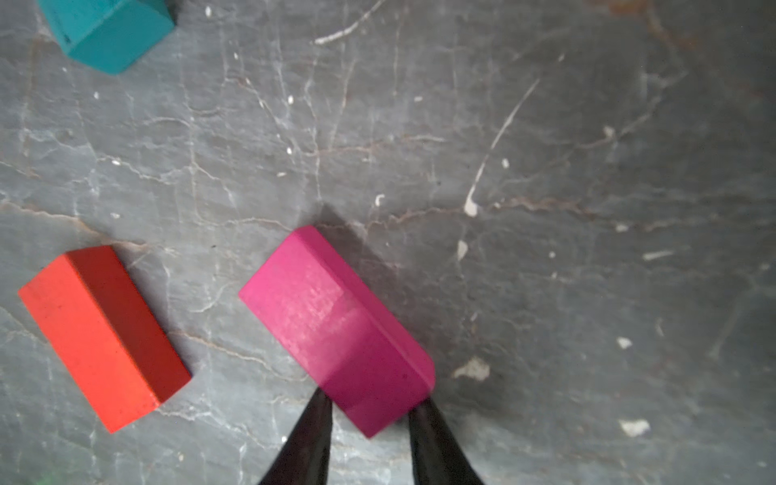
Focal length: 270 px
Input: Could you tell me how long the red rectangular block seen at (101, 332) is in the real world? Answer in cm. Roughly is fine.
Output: 6
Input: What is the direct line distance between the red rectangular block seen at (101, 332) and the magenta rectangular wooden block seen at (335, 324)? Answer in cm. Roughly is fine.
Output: 9
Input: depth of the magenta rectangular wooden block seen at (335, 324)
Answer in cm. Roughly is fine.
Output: 8
